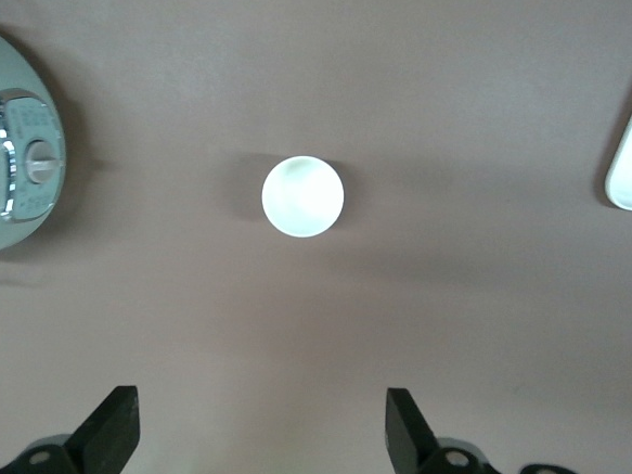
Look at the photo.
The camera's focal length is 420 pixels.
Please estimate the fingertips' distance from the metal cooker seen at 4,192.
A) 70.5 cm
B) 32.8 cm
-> B
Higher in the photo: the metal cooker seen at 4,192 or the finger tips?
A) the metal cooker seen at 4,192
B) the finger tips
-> A
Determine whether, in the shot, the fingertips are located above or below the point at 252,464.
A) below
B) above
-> B
